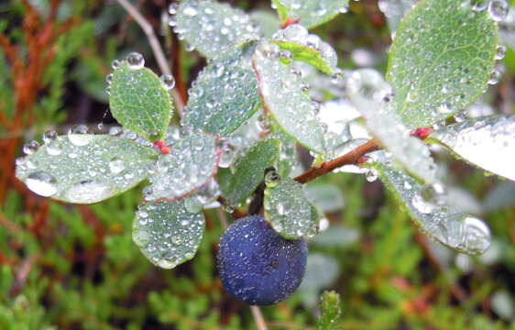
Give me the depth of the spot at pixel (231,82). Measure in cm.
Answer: 7.1 centimeters
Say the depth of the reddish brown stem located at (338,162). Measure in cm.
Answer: 6.9 centimeters
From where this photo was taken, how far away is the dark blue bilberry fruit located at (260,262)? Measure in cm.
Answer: 7.0 centimeters
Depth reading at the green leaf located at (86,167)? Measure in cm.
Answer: 6.7 centimeters
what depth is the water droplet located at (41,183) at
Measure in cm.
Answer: 6.5 centimeters
